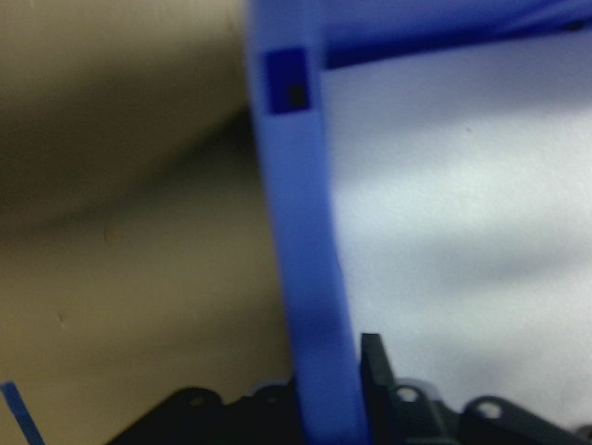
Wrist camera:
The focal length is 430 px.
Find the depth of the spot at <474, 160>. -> 19.1 centimetres
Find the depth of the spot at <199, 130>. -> 20.8 centimetres
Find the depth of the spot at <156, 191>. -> 21.5 centimetres
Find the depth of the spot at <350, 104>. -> 18.9 centimetres
